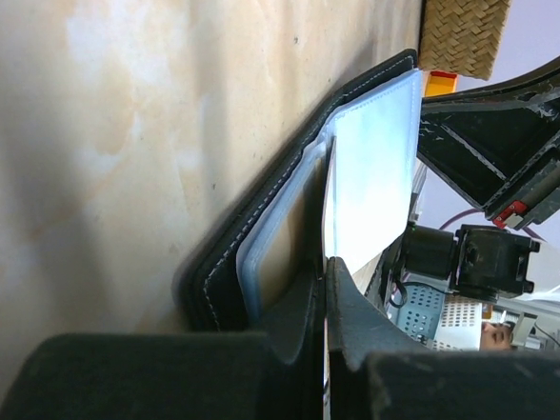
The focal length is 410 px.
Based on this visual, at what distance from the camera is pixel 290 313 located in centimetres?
9.2

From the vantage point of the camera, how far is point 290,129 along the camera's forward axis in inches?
4.97

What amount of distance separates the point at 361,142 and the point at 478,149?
9.1 cm

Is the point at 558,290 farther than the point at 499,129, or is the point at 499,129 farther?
the point at 558,290

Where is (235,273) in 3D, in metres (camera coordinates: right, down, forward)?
(-0.011, 0.016, 0.104)

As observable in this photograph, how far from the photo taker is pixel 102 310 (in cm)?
7.1

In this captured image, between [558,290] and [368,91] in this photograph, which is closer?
[368,91]

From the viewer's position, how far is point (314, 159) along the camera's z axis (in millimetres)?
143

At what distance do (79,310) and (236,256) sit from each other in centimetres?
4.2

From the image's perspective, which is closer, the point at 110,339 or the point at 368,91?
the point at 110,339

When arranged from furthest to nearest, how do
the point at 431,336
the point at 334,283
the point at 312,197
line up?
1. the point at 431,336
2. the point at 312,197
3. the point at 334,283

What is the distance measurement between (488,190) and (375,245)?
0.250 ft

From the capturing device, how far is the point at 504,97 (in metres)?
0.203

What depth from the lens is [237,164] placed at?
0.101m

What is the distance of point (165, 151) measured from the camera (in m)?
0.076

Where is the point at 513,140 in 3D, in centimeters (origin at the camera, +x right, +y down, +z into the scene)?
(12.5, -3.7, 20.7)

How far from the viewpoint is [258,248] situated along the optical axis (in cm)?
11.1

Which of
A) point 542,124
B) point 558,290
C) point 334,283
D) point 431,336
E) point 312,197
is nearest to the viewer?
point 334,283

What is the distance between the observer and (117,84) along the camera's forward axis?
63 mm

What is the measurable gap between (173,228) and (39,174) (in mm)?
31

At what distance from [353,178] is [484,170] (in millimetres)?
96

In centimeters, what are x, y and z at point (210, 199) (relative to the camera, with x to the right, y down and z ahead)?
(-1.5, -0.2, 9.4)

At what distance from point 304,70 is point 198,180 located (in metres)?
0.059
